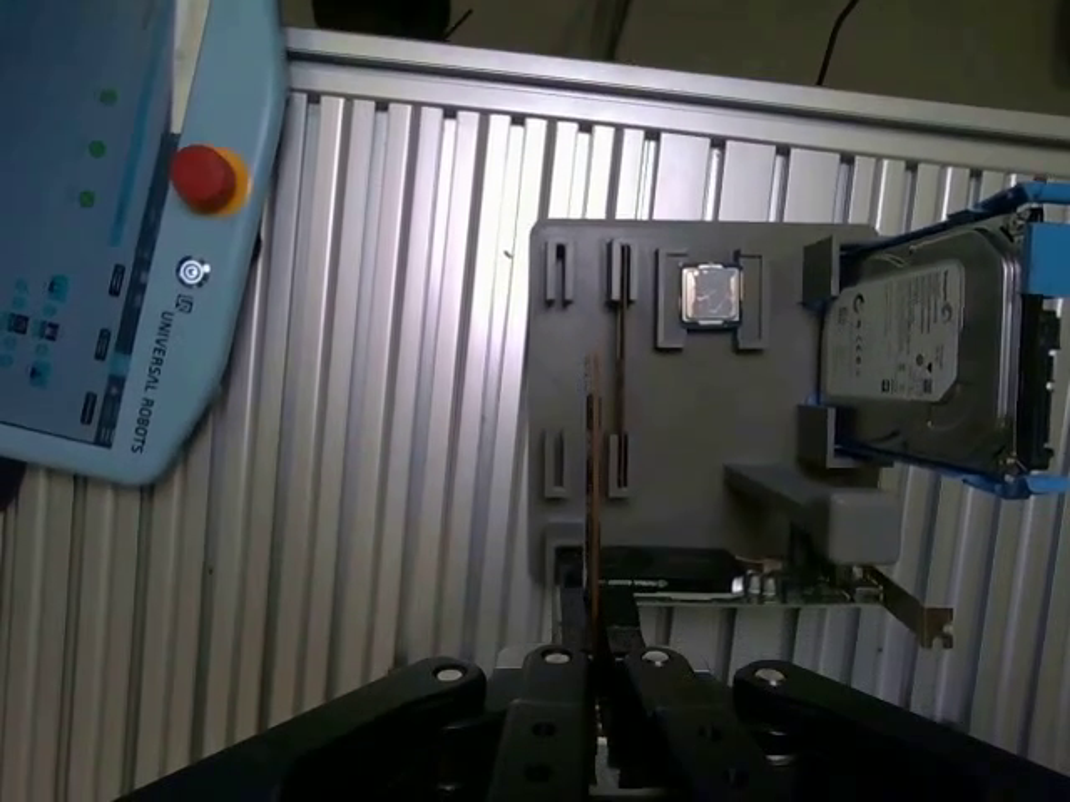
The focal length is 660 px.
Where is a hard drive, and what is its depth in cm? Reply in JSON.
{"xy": [938, 351], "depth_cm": 28.2}
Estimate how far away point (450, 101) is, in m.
0.38
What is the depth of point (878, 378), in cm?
32.6
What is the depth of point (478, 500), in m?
0.40
